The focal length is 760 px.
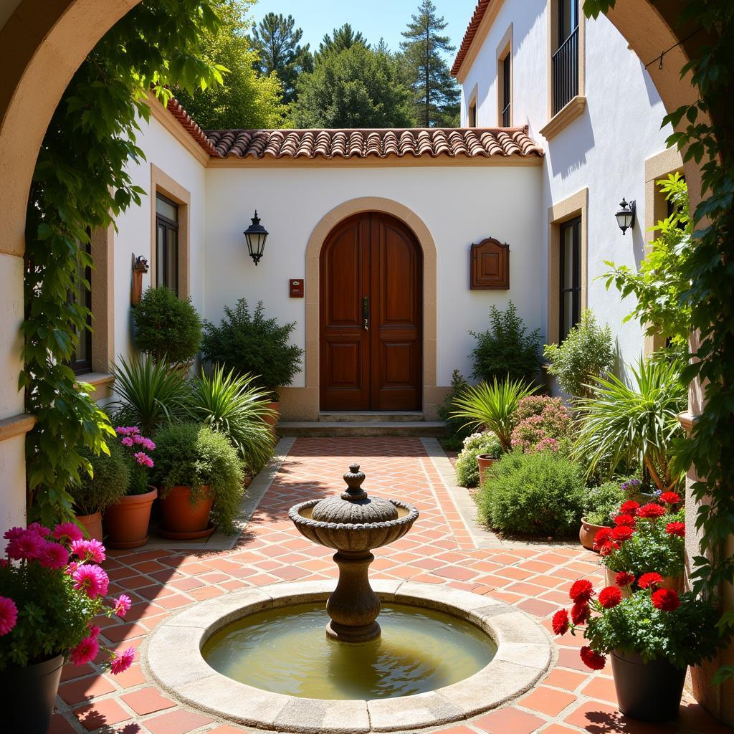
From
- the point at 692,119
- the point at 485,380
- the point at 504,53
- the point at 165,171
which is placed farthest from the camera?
the point at 504,53

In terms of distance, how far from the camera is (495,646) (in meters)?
3.95

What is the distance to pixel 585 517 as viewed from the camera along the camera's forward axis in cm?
564

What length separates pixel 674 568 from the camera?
370cm

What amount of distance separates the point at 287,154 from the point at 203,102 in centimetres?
971

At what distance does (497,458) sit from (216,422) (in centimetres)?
278

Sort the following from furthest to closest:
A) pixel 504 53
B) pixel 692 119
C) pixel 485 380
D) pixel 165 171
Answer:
pixel 504 53, pixel 485 380, pixel 165 171, pixel 692 119

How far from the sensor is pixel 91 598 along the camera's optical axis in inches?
119

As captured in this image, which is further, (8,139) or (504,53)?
(504,53)

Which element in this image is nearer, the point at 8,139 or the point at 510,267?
the point at 8,139

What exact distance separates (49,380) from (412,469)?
5444 millimetres

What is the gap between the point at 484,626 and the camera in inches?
163

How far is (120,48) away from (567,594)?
3974 mm

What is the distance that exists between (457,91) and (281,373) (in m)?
27.3

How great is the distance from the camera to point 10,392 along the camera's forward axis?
11.1 ft

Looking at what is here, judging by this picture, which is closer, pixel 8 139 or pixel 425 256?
pixel 8 139

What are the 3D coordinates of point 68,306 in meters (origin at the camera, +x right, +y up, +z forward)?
(-1.45, 0.29, 3.71)

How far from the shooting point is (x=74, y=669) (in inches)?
144

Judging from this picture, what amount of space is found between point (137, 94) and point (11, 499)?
233 cm

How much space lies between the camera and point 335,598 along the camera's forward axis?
4129mm

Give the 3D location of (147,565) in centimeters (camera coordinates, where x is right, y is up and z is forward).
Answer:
(-151, -137, 525)

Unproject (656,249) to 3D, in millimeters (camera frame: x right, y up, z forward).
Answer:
(1925, 783, 5078)

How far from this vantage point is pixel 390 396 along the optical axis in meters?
11.5
